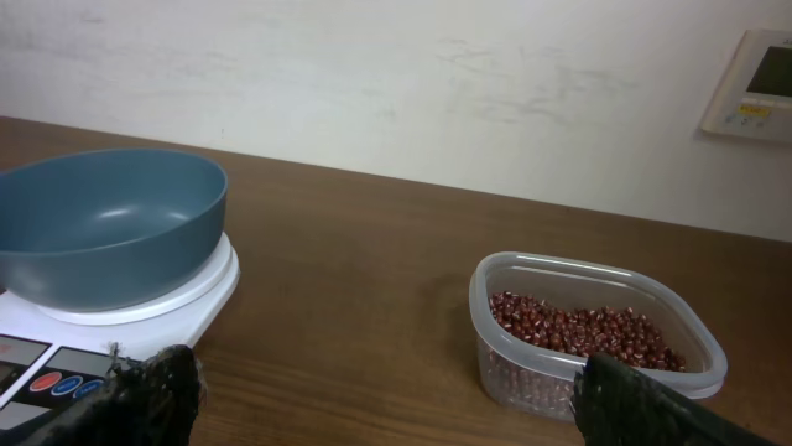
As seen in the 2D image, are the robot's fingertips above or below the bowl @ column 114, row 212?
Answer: below
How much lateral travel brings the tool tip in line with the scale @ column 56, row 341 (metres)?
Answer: left: 0.228
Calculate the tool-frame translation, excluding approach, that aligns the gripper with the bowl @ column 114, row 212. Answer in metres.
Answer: left: 0.252; down: 0.069
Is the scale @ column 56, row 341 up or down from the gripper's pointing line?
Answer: down
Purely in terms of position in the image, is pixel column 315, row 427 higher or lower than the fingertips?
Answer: lower
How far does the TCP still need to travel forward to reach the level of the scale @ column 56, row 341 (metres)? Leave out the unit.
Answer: 0.138
